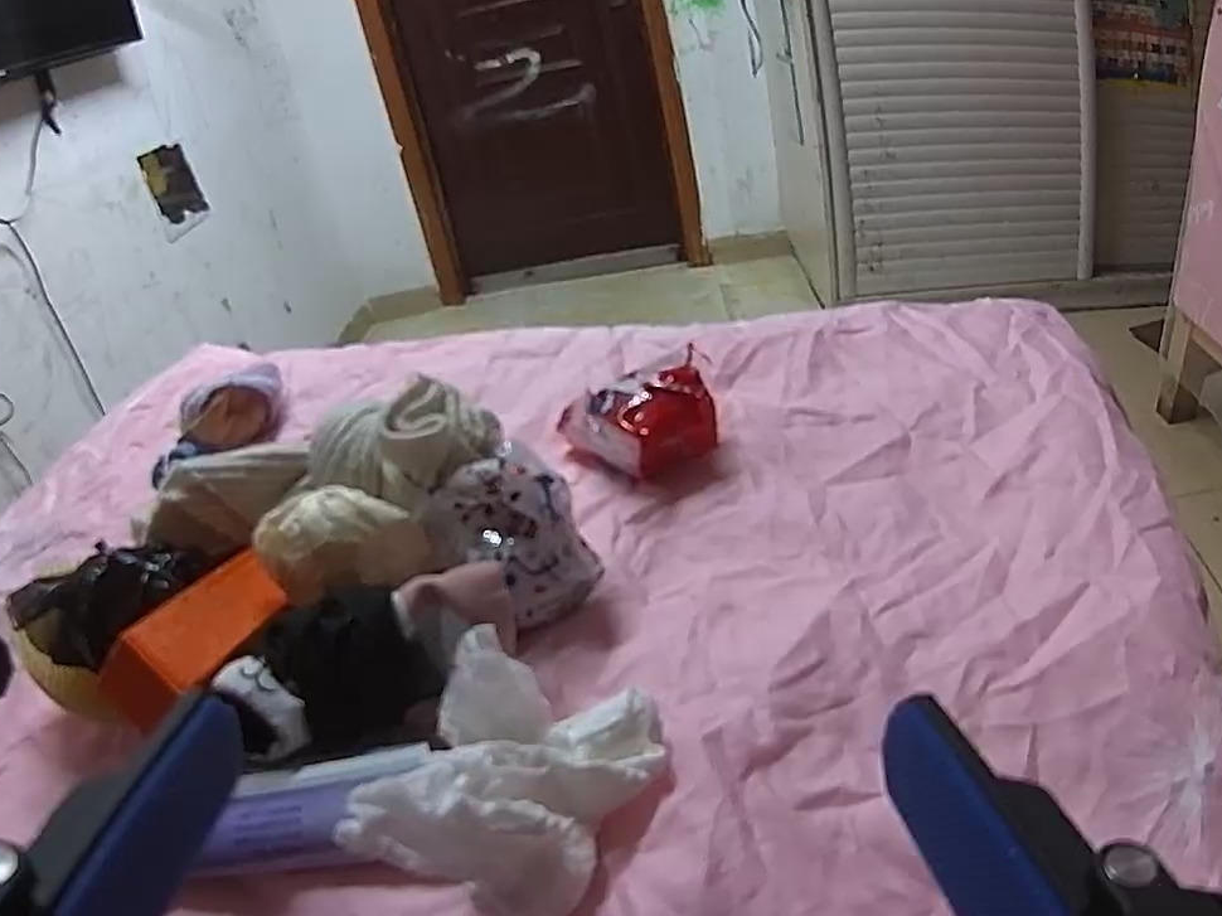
[request] Is it true that the red snack wrapper is closer to the camera than the white tissue?
[reply] no
[request] Towing the red snack wrapper and the white tissue away from the lens together, is the red snack wrapper the trailing one?
[reply] no
